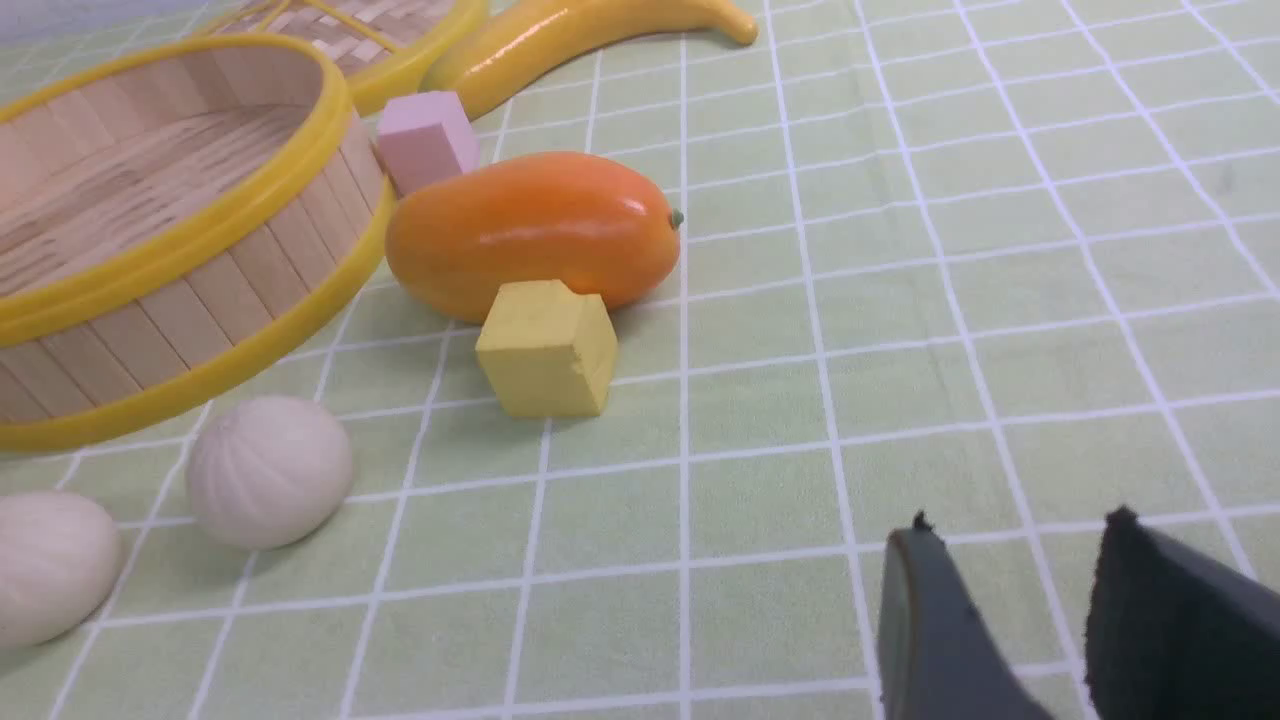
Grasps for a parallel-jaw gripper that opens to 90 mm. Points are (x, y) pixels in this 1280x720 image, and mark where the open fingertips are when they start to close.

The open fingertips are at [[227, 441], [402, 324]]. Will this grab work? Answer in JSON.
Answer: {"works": false, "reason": "misses"}

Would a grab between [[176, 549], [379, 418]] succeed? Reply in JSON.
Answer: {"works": true}

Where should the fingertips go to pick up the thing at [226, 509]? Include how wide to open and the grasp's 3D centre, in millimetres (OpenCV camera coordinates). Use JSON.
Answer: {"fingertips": [[167, 571], [401, 422]], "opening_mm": 85, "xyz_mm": [-124, 39, 305]}

